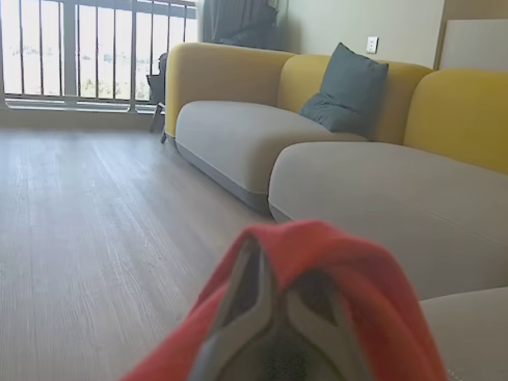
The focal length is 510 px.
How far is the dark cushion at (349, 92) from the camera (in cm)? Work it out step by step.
Actual span ≈ 31.4 cm
Edges: (330, 131), (367, 58)
Span in the image = sqrt((367 - 330)^2 + (131 - 58)^2) = 82 px
Depth = focal length * actual span / span in the image = 510 * 31.4 / 82 = 195.3 cm
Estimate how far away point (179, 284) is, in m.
1.33
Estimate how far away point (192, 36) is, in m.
3.40
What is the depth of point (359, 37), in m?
2.54
